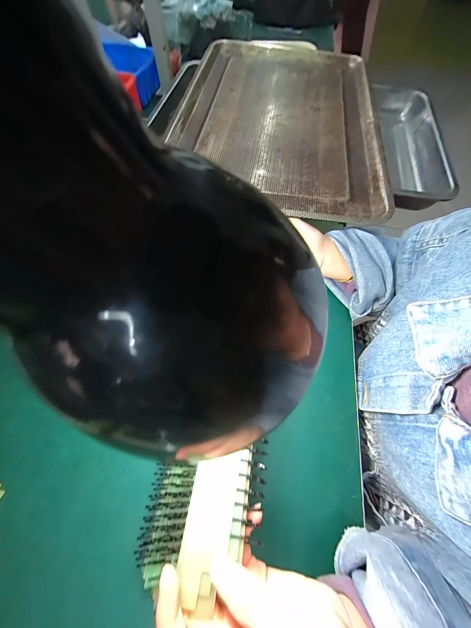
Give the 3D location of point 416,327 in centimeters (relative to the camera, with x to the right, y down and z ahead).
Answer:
(18.1, 1.4, 21.6)

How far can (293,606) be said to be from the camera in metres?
0.135

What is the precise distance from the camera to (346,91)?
550mm

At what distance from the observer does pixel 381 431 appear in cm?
25.8

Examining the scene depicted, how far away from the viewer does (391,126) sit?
21.73 inches

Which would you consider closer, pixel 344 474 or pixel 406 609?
pixel 406 609

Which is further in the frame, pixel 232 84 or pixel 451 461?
pixel 232 84

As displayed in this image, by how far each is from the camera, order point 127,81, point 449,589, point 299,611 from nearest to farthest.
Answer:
point 299,611 < point 449,589 < point 127,81

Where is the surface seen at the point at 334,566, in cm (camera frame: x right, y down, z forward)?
(8.8, 22.6, 19.3)

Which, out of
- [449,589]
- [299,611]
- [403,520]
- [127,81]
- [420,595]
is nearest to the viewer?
[299,611]

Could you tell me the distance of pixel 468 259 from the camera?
20.8 cm

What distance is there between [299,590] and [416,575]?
109mm

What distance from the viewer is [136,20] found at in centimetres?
74.4

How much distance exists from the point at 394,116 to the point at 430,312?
0.624 meters

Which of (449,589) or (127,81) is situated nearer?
(449,589)

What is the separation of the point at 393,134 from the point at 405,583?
0.825 m

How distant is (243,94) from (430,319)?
607 millimetres

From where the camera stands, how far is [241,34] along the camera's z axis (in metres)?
0.834

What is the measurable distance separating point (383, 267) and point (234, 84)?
0.539 meters

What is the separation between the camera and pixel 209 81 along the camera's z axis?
0.517 meters

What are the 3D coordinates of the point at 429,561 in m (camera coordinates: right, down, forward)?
(0.179, 0.228, 0.200)

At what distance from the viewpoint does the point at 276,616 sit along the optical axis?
5.05 inches

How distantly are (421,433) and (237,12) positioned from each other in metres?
1.386
